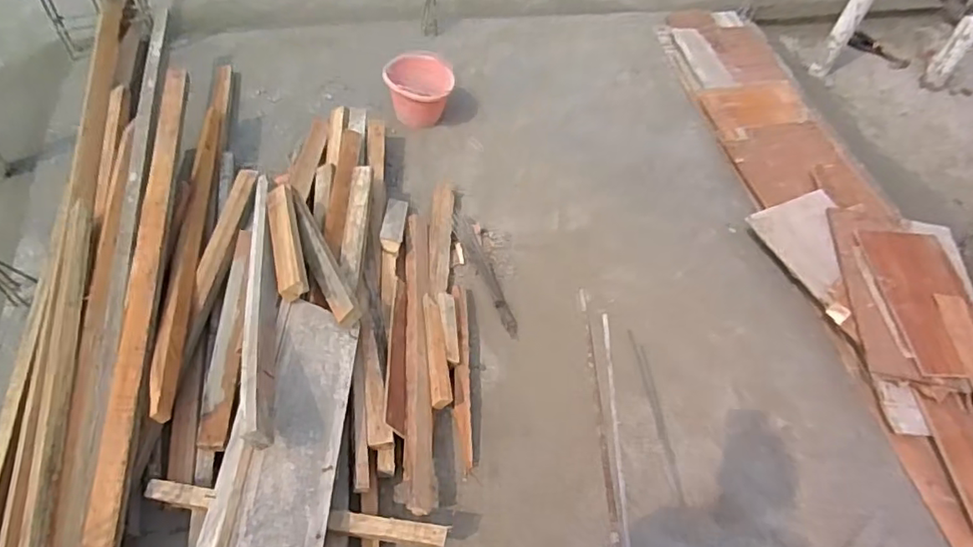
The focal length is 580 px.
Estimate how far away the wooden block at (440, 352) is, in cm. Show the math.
Edges: (430, 295), (440, 411)
Physical size ≈ 30.5 cm
Apparent size = sqrt((440 - 430)^2 + (411 - 295)^2) = 116 px
Depth = focal length * physical size / apparent size = 580 * 30.5 / 116 = 152.5 cm
